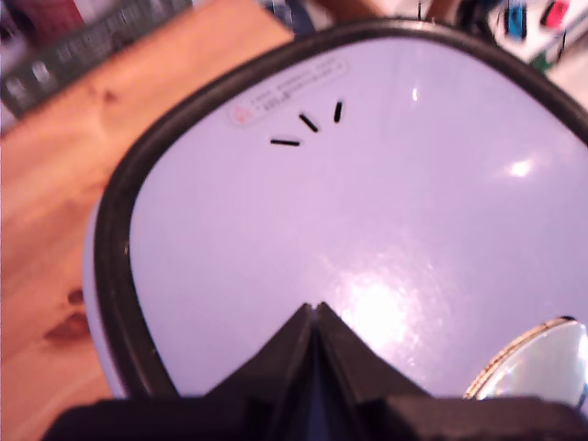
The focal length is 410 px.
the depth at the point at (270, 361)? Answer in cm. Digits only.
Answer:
9
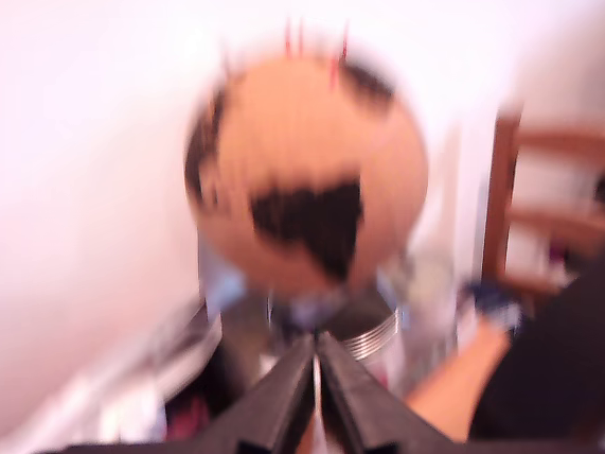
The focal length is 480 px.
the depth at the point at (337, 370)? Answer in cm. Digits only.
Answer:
11
